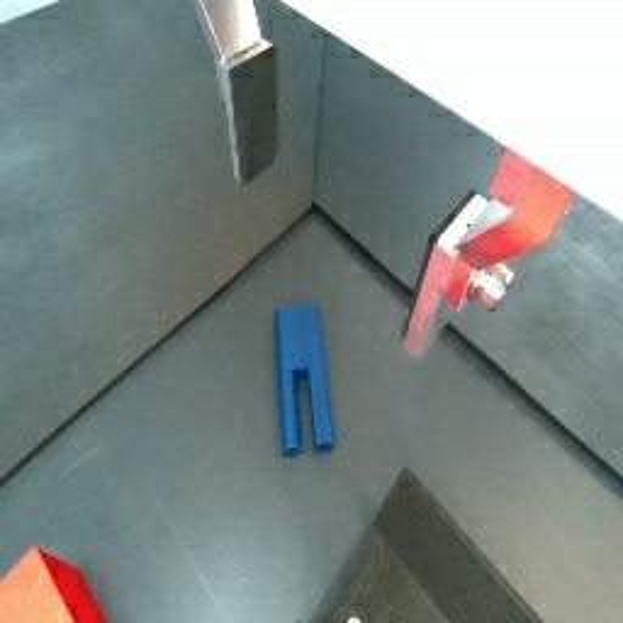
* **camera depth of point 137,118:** 31.6 cm
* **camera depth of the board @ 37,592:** 20.9 cm
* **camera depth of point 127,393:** 32.0 cm
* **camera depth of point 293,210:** 39.7 cm
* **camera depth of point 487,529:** 26.9 cm
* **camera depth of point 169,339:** 34.4 cm
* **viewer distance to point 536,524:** 27.0 cm
